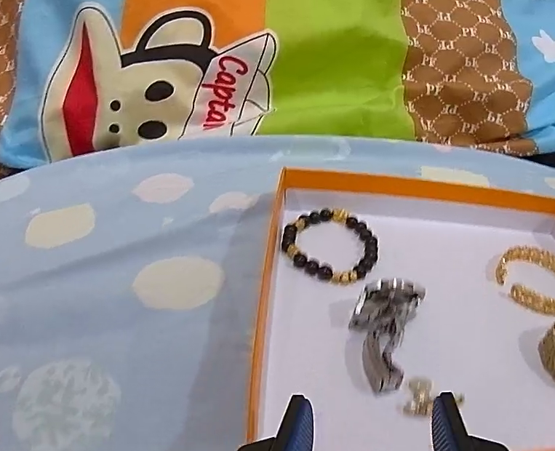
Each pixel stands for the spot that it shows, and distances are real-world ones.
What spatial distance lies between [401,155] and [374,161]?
3.1 cm

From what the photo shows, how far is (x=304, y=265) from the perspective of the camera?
245mm

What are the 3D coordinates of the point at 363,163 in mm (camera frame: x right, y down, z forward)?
(72, -54, 375)

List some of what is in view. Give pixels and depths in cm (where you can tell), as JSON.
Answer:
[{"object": "blue dotted bedding", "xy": [29, 340], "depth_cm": 19.1}, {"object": "small gold earring", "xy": [422, 399]}, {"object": "silver watch band", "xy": [383, 337]}, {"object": "black bead bracelet", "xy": [329, 246]}, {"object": "gold bangle", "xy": [542, 282]}]

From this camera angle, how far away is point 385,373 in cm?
17.0

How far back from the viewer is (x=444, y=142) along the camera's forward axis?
1.432 feet

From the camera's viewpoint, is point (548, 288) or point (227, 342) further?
point (548, 288)

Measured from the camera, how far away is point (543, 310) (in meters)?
0.21

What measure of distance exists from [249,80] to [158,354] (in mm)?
288

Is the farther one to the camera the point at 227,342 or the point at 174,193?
the point at 174,193

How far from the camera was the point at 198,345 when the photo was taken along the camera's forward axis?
19.4 centimetres

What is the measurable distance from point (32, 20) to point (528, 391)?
0.49 metres

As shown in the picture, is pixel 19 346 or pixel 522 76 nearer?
pixel 19 346

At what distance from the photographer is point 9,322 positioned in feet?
0.66

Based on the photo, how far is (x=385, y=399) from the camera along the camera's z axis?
169 millimetres

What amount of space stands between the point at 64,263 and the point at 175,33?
0.766ft

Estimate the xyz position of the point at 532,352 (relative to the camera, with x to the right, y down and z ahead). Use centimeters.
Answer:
(12.6, 6.2, 19.0)

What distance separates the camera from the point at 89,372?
0.18 m
